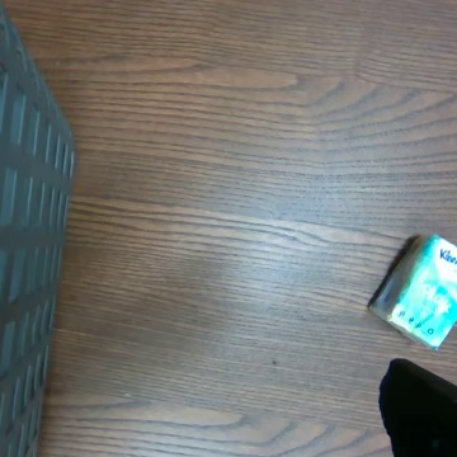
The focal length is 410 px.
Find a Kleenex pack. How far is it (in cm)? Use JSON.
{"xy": [430, 286], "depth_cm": 30.6}
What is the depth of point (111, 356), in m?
0.340
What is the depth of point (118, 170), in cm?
34.4
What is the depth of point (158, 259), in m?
0.341
